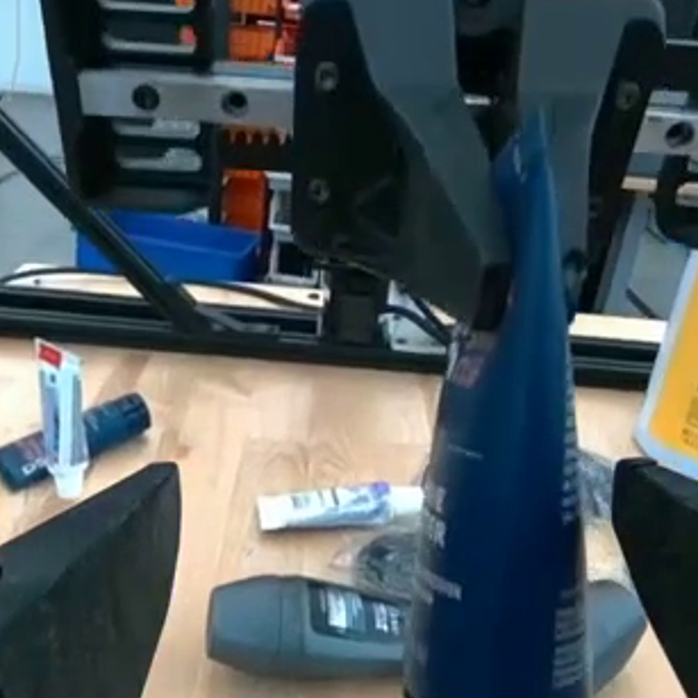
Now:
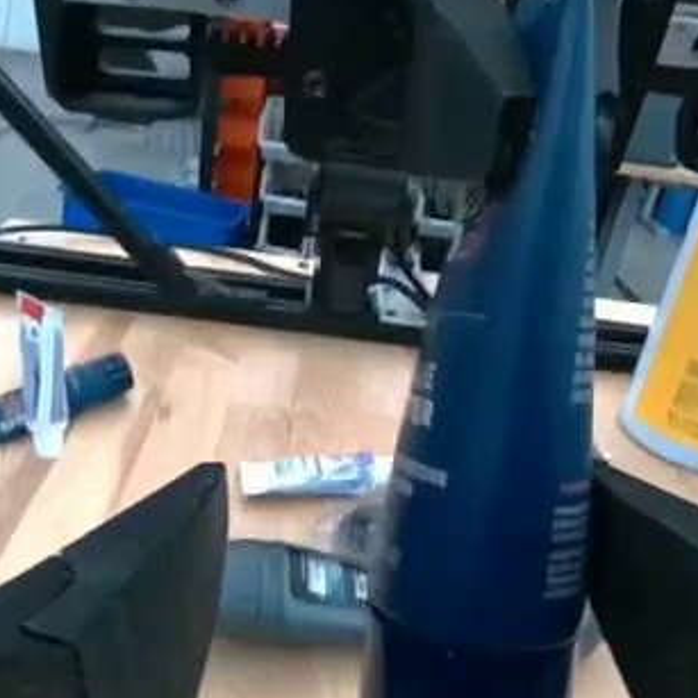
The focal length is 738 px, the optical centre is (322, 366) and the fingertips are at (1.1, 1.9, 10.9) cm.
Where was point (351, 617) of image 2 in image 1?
[372, 649]
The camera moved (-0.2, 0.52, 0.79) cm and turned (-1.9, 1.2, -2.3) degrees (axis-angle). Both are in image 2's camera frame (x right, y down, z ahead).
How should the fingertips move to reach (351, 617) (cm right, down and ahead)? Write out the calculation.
Match in image 1: (372, 649)
Lens distortion: small
With the camera's turn undone = (372, 649) rotated by (1.9, -1.2, 2.3) degrees = (345, 622)
Shift in x = 345 − 351 = -6 px, too small to triangulate
Depth ≈ 33.2 cm
Right of the camera = (x − centre x) × depth ÷ focal length = (351 − 322) × 33.2 ÷ 738 = 1.3 cm
Down from the camera = (y − centre y) × depth ÷ focal length = (617 − 366) × 33.2 ÷ 738 = 11.3 cm
From the fingertips = (right, down, depth) − fingertips = (1.3, 11.3, 33.2) − (1.1, 1.9, 10.9) = (0.2, 9.4, 22.3) cm
Between the fingers? no
